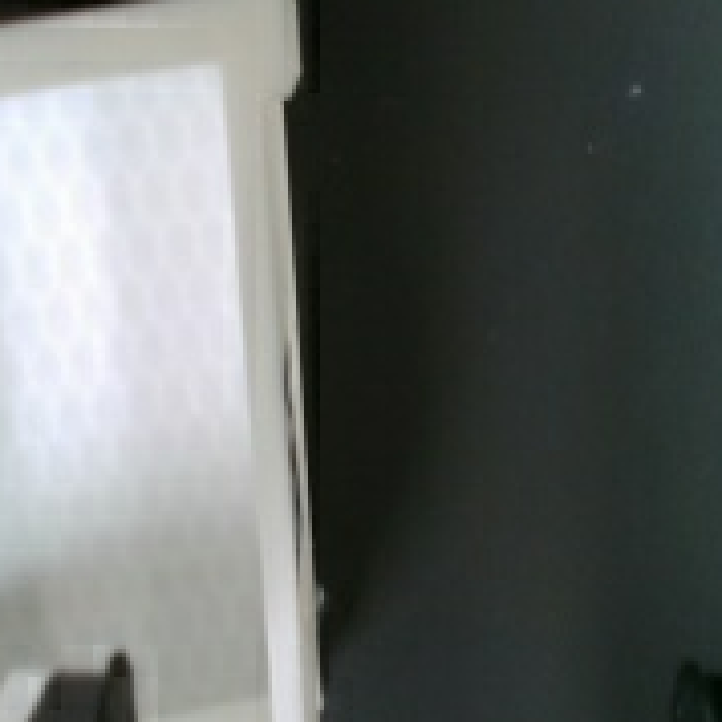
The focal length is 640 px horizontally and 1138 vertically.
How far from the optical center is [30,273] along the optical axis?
0.407ft

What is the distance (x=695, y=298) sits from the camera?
0.134 meters

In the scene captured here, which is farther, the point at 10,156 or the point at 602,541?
the point at 602,541

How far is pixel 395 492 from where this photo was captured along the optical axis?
0.137 metres

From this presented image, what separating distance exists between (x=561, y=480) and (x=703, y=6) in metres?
0.060

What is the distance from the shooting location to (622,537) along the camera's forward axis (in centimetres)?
14.2

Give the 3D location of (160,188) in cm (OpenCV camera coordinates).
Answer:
(-3.8, -1.8, 12.3)

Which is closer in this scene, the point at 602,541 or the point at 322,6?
the point at 322,6

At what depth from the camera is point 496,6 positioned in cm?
12.3

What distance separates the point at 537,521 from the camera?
0.140 meters

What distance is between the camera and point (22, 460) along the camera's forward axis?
13.0 centimetres

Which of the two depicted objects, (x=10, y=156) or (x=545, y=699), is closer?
(x=10, y=156)

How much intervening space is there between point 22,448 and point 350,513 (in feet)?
0.220

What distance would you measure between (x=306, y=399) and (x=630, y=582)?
0.251 feet

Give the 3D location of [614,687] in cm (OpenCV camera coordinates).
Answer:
(5.9, 4.2, 14.8)

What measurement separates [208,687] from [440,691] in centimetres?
5.2

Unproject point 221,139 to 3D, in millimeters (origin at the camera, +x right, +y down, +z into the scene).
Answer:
(-27, -24, 122)

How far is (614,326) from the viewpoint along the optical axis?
0.134m

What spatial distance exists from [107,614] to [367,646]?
0.056 metres

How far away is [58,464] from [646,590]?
0.419 ft

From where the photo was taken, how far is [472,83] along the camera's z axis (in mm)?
125
